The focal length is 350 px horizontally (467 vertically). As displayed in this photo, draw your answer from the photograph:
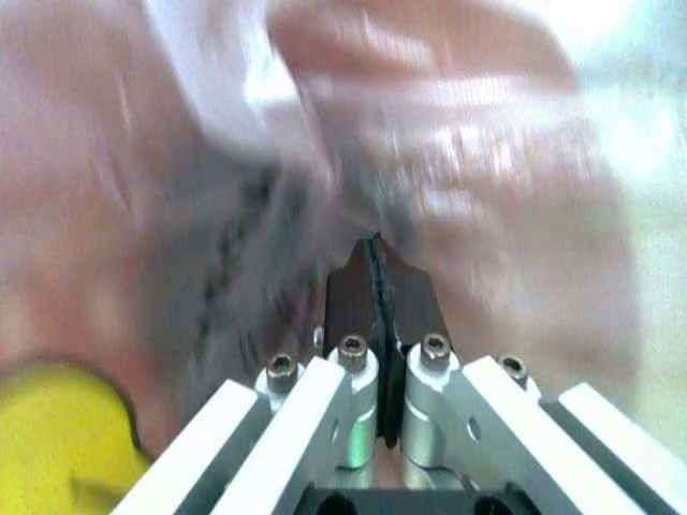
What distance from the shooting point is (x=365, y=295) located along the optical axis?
114mm

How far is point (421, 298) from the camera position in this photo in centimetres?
11.3
